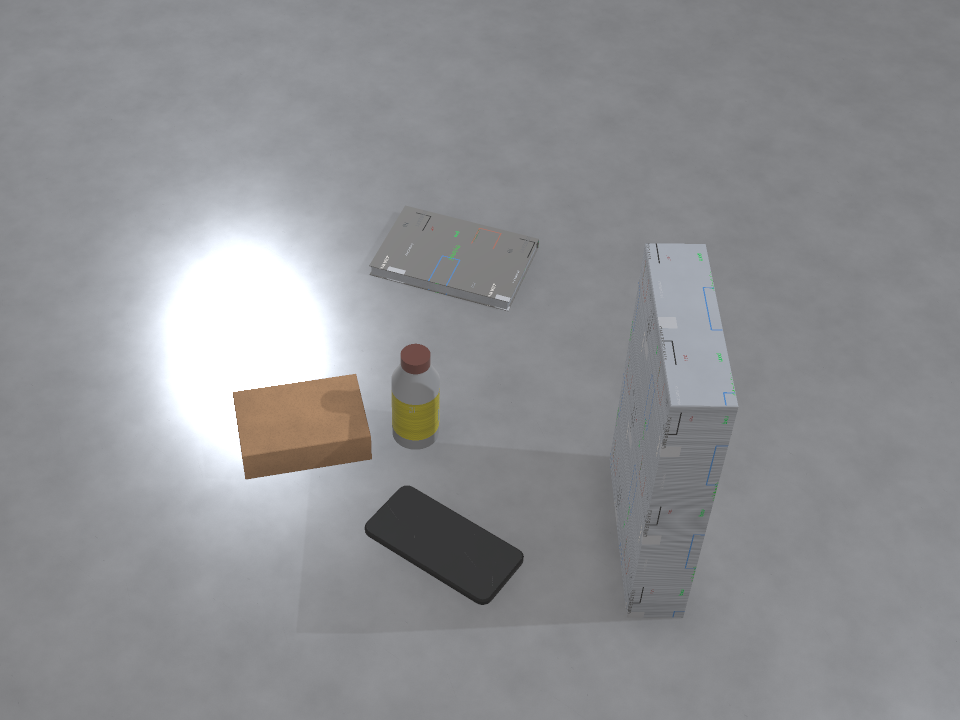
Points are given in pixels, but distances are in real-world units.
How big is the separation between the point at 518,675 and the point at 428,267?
539 mm

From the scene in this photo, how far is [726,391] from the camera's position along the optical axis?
1055mm

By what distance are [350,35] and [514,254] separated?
0.532 metres

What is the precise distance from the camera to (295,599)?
1.263m

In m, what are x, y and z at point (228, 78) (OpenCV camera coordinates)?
(-0.347, -0.389, 1.842)

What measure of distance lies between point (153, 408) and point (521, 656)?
0.485 metres

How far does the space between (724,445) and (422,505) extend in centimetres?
36.9

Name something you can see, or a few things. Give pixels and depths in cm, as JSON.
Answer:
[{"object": "phone", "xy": [444, 544], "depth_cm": 130.3}, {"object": "bottle", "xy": [415, 399], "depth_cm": 133.8}]

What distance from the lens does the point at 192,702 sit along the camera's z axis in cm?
118.5

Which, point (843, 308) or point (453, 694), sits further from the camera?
point (843, 308)

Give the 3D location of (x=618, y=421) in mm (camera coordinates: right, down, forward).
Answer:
(138, 61, 1330)

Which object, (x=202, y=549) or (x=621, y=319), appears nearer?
(x=202, y=549)

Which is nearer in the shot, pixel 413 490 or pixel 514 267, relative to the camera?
pixel 413 490

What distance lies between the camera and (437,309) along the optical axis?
5.056 ft

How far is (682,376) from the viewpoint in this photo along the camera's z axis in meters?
1.065

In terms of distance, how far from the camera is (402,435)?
138.4 cm

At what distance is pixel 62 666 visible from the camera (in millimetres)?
1206

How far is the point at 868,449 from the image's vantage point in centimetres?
141.7
